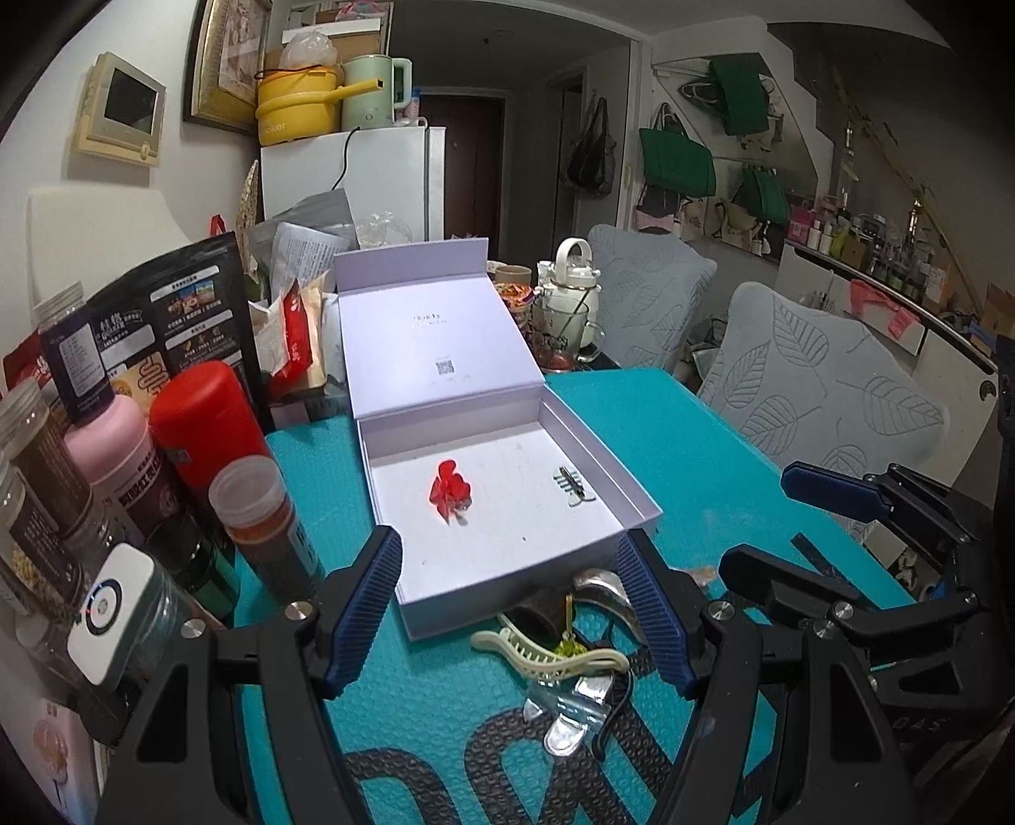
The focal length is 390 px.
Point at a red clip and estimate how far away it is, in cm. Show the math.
Pixel: (449, 490)
Endpoints: (436, 473), (461, 511)
Span in the image = √((461 − 436)² + (511 − 473)²) = 45 px
Real span ≈ 4.4 cm
Depth = focal length × real span ÷ span in the image = 390 × 4.4 ÷ 45 = 38.1 cm
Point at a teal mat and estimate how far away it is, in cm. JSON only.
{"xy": [730, 483], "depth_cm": 40.5}
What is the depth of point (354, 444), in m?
0.428
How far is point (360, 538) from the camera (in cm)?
33.1
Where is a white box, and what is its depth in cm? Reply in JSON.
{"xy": [635, 489], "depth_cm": 33.2}
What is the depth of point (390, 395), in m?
0.404
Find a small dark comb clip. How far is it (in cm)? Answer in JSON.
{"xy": [575, 486], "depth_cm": 39.1}
